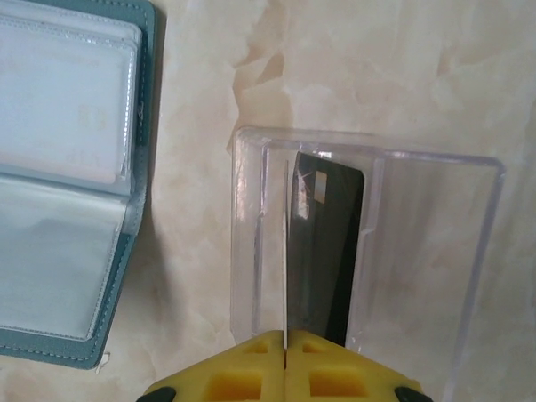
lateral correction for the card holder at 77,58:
Left
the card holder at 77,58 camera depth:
5.4 inches
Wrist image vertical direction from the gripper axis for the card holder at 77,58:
Up
